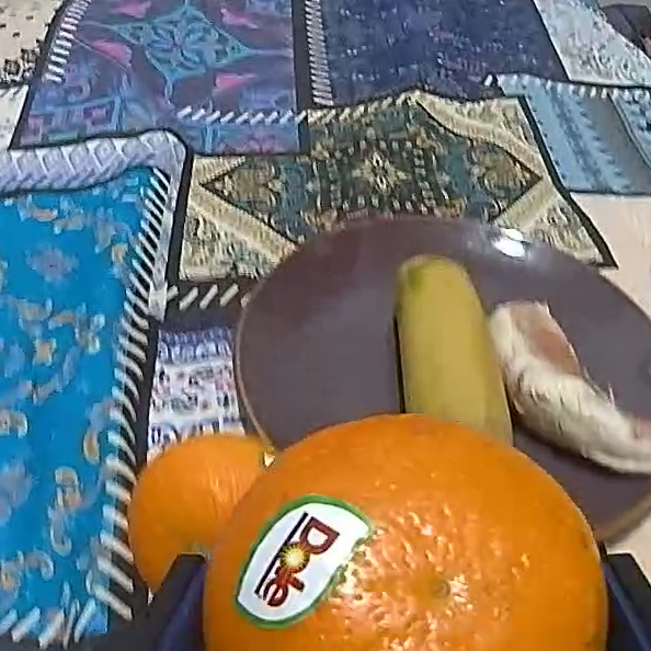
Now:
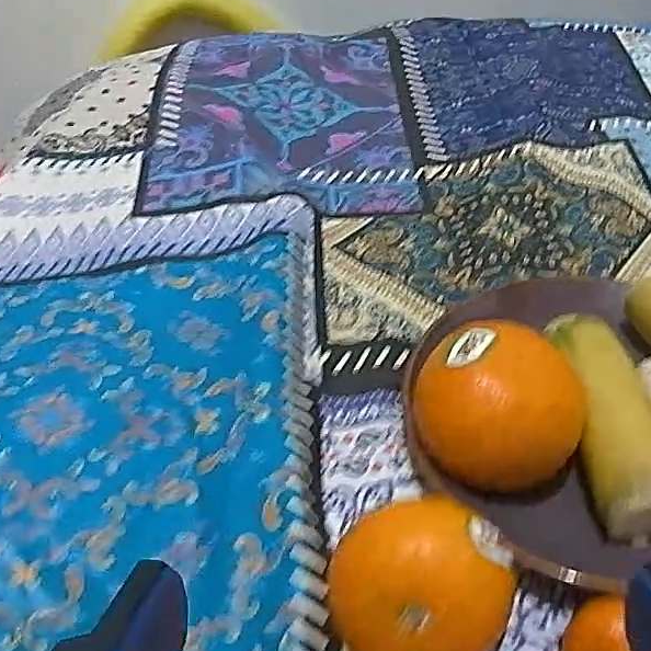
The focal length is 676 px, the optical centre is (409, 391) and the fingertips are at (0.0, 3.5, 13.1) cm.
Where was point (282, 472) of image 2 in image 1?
[105, 404]
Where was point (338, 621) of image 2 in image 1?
[140, 560]
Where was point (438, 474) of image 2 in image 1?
[257, 413]
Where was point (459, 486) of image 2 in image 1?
[274, 426]
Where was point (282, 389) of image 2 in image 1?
[119, 321]
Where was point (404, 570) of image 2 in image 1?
[193, 505]
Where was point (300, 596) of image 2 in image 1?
[108, 533]
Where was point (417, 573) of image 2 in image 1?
[206, 509]
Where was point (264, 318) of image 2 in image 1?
[114, 249]
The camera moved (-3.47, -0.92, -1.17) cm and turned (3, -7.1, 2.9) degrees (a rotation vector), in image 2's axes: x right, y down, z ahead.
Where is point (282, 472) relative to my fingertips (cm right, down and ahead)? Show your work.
Match in image 1: (105, 404)
Lens distortion: too large to triangulate
Depth ≈ 26.5 cm
Right of the camera ≈ -5.1 cm
Down from the camera ≈ 3.3 cm
Offset = (right, down, depth) - fingertips = (-5.1, 3.3, 26.5) - (0.0, 3.5, 13.1) = (-5.1, -0.2, 13.4) cm
Between the fingers? no
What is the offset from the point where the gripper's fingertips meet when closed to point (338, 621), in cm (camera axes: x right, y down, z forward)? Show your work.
Match in image 1: (140, 560)
Lens distortion: too large to triangulate
Depth ≈ 21.2 cm
Right of the camera ≈ -2.3 cm
Down from the camera ≈ 7.6 cm
Offset = (right, down, depth) - fingertips = (-2.3, 7.6, 21.2) - (0.0, 3.5, 13.1) = (-2.3, 4.1, 8.1) cm
Between the fingers? no
